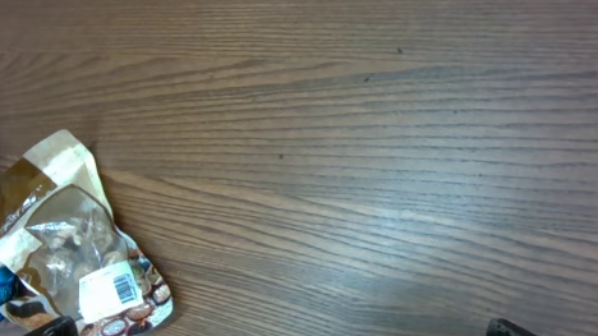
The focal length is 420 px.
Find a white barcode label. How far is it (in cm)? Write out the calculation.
Location: (110, 293)
Opposite edges: (79, 303), (134, 281)
Size in the image = √((134 − 79)² + (303 − 281)²) = 59 px
True size ≈ 5.0 cm
Distance from the camera = focal length × true size ÷ size in the image = 420 × 5.0 ÷ 59 = 35.6 cm
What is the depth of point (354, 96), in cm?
34.9
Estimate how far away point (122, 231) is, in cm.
39.8
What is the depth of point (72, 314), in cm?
35.1
